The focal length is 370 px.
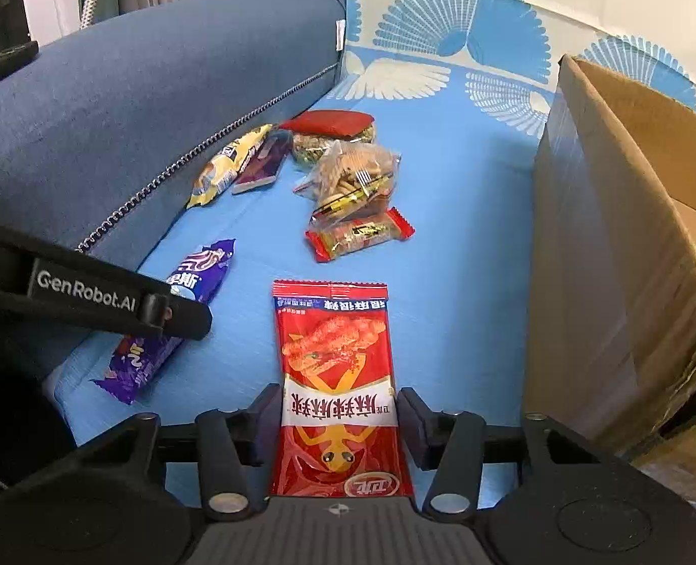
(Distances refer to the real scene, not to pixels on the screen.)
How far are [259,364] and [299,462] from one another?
0.243ft

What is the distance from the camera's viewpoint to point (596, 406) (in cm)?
9.4

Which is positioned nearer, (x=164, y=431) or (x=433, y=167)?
(x=164, y=431)

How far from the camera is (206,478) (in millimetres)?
61

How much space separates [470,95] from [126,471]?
1.913 feet

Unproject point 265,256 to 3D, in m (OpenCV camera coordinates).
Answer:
(-0.056, -0.018, 0.249)

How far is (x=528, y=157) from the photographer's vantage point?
0.366 metres

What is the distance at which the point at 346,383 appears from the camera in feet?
0.494

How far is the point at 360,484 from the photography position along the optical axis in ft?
0.398

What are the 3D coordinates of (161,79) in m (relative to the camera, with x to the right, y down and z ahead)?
(-0.139, -0.156, 0.230)

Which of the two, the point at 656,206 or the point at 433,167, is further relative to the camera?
the point at 433,167

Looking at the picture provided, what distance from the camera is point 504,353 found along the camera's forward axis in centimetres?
19.7

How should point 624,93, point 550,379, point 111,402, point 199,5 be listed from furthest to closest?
point 199,5 → point 624,93 → point 111,402 → point 550,379

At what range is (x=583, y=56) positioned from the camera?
16.41 inches

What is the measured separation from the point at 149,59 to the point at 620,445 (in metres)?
0.338

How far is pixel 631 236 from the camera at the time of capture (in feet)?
0.317

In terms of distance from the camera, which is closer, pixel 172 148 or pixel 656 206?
pixel 656 206

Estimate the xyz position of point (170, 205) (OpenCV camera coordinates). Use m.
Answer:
(-0.142, -0.064, 0.275)

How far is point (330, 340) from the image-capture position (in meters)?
0.166

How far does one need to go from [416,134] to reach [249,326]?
11.60 inches

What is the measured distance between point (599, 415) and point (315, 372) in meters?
0.111

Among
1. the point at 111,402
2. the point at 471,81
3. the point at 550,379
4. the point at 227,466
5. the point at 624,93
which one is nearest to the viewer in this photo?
the point at 227,466

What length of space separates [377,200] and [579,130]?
141mm
